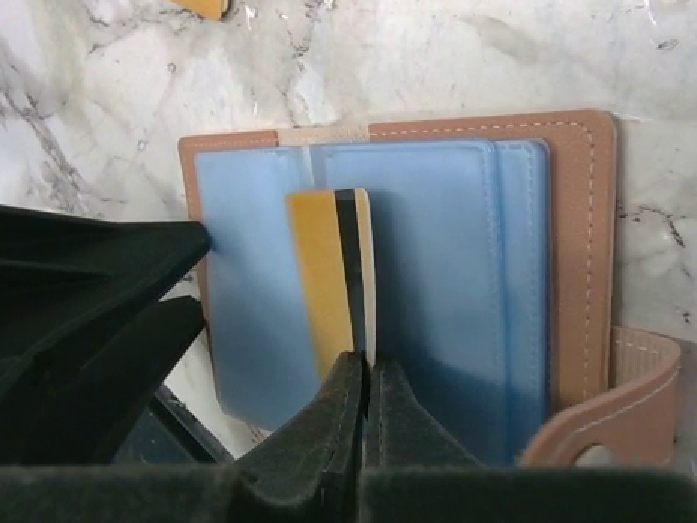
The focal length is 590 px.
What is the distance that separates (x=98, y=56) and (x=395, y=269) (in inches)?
7.41

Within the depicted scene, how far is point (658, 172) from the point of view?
3.89 inches

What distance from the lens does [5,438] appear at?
0.133 meters

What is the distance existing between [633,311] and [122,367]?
0.166 meters

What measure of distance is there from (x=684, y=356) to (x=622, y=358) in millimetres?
11

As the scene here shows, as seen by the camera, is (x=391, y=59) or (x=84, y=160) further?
(x=84, y=160)

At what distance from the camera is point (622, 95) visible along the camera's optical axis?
0.331 feet

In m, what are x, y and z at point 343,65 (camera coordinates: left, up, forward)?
(0.001, 0.049, 0.152)

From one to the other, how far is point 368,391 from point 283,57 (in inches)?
3.88

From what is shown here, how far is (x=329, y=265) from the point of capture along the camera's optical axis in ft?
0.495

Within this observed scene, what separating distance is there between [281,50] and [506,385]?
0.360ft

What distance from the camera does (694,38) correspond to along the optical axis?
0.297 ft

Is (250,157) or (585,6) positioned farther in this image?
(250,157)

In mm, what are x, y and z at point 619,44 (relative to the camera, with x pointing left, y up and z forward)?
(-47, 38, 100)

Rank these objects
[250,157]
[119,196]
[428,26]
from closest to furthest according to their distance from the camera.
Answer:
[428,26] < [250,157] < [119,196]

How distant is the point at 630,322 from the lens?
10.8 centimetres

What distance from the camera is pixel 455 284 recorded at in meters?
0.126

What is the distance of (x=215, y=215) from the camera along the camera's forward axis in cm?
20.5

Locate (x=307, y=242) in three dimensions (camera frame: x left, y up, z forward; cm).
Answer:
(1.1, 0.5, 15.8)

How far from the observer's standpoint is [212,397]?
0.253 meters

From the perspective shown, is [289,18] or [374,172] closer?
[374,172]

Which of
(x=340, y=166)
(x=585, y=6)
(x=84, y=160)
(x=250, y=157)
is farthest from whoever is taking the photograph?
(x=84, y=160)
